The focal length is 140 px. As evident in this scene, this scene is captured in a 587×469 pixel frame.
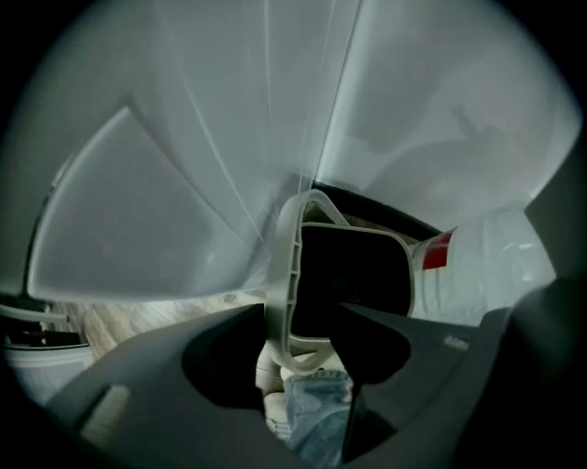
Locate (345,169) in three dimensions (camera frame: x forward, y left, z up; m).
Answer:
(0.288, -0.114, 0.150)

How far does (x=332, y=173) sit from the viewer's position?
312 millimetres

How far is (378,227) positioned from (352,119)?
1.111ft

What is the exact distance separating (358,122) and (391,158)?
0.100 metres

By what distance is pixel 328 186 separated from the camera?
1.140ft

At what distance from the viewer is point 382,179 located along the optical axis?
273 mm

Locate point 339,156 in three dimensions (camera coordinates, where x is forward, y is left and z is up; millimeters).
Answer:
(261, -94, 166)

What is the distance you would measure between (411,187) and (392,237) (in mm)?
153

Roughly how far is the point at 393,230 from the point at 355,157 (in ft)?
0.979

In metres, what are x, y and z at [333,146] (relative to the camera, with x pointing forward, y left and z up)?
(0.244, -0.076, 0.178)

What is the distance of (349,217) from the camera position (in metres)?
0.419

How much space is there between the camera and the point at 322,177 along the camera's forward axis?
1.088 feet

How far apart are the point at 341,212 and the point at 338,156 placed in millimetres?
190

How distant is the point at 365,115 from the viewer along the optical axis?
0.170 meters

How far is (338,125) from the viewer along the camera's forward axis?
0.659 ft

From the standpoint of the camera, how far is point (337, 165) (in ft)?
0.932

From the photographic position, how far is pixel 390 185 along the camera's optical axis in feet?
0.920
